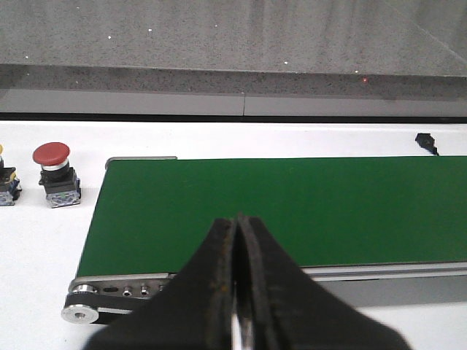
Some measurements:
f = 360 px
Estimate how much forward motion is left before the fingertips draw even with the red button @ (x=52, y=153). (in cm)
29.1 cm

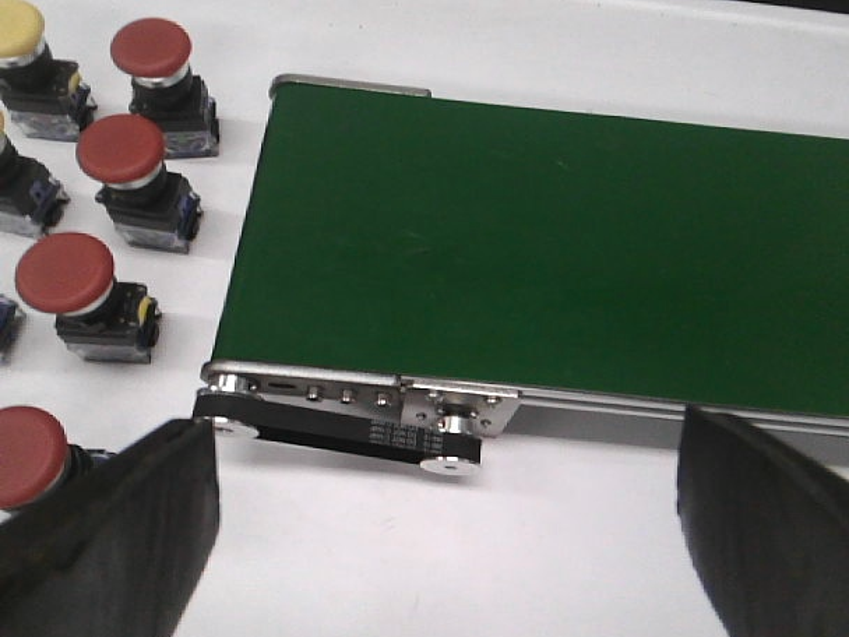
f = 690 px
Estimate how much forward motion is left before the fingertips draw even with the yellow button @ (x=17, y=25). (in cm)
27.1 cm

